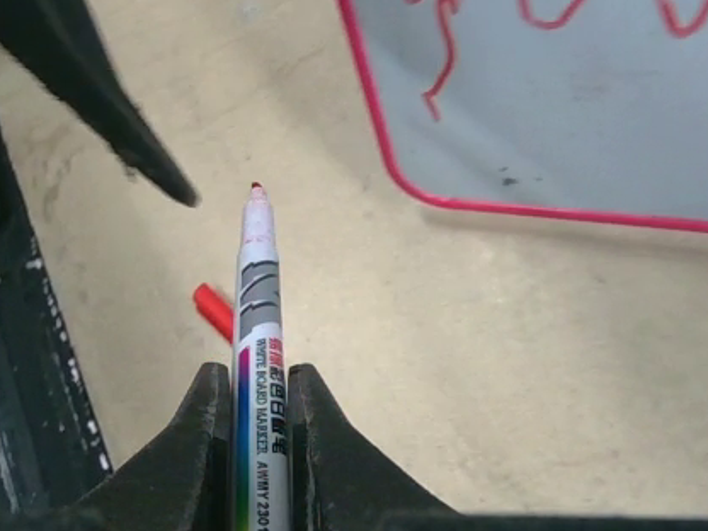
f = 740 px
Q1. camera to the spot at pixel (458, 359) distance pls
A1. 13.2 inches

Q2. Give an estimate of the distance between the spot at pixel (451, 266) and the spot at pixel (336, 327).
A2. 2.4 inches

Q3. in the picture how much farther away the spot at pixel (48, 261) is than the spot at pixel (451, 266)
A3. 3.2 inches

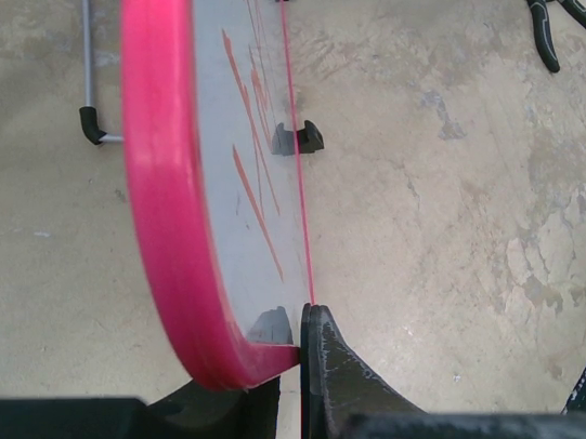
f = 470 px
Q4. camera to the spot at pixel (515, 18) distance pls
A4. 20.6 inches

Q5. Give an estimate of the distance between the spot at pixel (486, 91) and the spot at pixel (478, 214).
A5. 5.6 inches

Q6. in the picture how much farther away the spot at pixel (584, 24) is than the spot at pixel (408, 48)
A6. 4.1 inches

